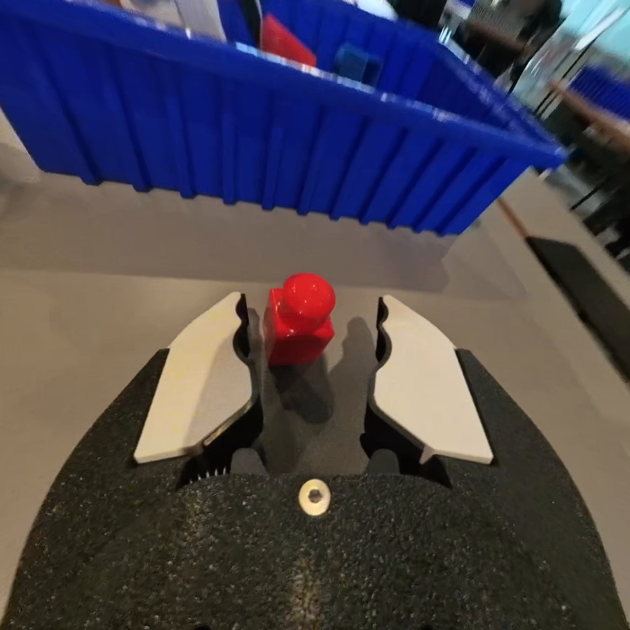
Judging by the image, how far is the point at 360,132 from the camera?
187mm

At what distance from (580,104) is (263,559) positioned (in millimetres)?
2118

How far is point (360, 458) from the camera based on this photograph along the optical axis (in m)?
0.148

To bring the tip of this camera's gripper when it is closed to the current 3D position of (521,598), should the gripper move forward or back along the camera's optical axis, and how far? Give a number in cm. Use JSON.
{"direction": "back", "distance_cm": 10.5}

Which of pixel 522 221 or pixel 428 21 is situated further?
pixel 428 21

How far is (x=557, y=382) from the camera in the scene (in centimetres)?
22.5

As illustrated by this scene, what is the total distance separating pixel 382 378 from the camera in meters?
0.078

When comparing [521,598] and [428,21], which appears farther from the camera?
[428,21]

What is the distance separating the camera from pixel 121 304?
15.5 cm

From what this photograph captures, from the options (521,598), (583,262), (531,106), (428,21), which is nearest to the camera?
(521,598)

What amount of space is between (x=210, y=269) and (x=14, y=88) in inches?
5.38

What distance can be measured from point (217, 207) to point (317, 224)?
3.40 inches

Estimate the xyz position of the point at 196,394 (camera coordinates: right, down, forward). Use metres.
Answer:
(-0.033, 0.022, 0.073)

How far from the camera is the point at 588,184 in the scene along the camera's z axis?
10.563 feet

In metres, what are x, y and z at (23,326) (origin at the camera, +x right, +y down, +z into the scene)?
(-0.149, 0.006, 0.135)

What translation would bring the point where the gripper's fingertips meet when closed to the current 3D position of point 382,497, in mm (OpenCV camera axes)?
(13, 43, -95)

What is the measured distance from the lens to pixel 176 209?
20.4 centimetres

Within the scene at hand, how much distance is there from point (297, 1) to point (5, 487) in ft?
1.536

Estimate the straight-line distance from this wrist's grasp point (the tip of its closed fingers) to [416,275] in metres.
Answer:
0.142

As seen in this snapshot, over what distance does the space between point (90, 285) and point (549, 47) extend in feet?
19.471

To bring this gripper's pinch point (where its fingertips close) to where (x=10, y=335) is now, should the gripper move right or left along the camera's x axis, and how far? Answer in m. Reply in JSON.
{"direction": "left", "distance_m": 0.151}

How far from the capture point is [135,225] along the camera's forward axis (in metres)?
0.186

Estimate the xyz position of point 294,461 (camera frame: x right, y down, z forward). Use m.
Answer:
(-0.011, 0.077, 0.138)

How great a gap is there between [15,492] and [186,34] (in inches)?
8.50

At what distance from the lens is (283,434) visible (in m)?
0.144

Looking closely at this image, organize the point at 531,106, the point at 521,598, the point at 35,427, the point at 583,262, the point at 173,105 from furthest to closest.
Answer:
the point at 531,106
the point at 583,262
the point at 173,105
the point at 35,427
the point at 521,598
